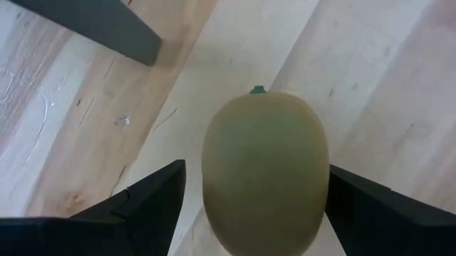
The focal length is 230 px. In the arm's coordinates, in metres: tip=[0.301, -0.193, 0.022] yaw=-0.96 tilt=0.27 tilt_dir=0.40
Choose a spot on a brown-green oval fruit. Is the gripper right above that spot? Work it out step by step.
Brown-green oval fruit: at (265, 171)
Going straight down, the gripper lands at: (251, 170)
Error right in the picture ≈ 0.001 m
Error up in the picture ≈ 0.007 m
Picture right, in the arm's axes = (cos(yaw), sin(yaw)) = (cos(-0.96), sin(-0.96)) = (0.574, -0.819)
Picture up, in the arm's axes = (-sin(yaw), cos(yaw)) = (0.819, 0.574)
Move = error right · picture right + error up · picture up = 0.001 · (0.574, -0.819) + 0.007 · (0.819, 0.574) = (0.006, 0.003) m
Target = tip + move = (0.301, -0.193) + (0.006, 0.003) = (0.307, -0.190) m
Length of the move = √(0.006² + 0.003²) = 0.007 m
Lined up (within 0.02 m)? 0.007 < 0.02, so yes
